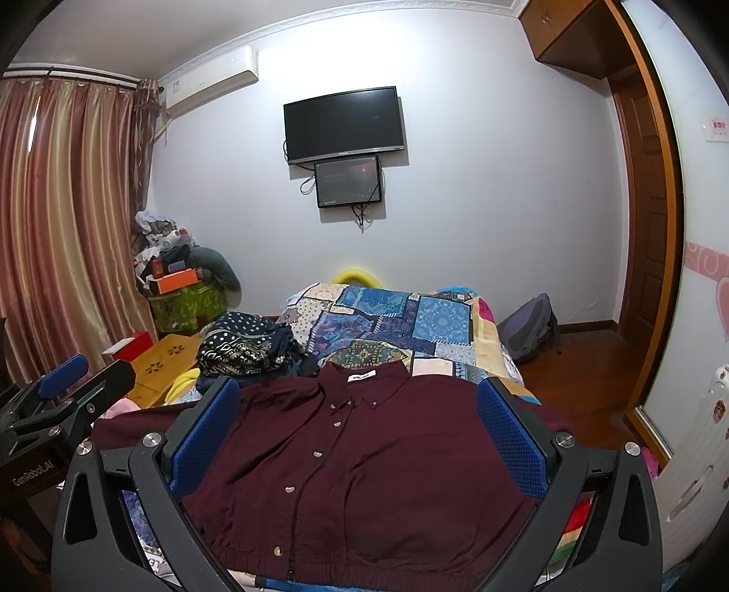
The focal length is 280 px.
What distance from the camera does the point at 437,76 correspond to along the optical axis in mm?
1304

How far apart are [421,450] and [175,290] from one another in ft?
5.727

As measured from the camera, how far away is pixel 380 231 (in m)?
1.713

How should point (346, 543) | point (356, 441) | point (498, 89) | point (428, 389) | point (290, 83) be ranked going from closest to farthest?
point (346, 543) → point (356, 441) → point (428, 389) → point (498, 89) → point (290, 83)

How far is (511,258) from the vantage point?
5.316 ft

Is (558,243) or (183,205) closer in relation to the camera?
(558,243)

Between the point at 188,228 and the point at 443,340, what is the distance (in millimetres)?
2032

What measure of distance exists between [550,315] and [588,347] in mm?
548

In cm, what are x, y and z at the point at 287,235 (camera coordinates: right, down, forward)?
(-44.9, -44.6, 181.4)

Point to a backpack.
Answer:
[529,328]

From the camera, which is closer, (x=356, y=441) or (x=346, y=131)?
(x=356, y=441)

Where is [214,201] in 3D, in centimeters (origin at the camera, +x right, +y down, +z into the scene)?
(-103.9, -73.8, 180.6)

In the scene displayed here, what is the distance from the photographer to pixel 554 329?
1467 mm

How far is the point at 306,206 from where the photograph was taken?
1733 mm

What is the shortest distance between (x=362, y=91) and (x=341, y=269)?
3.870 ft

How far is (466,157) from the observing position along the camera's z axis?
4.811ft

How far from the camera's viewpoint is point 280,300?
1977mm

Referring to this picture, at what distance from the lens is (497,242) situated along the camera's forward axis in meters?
1.606
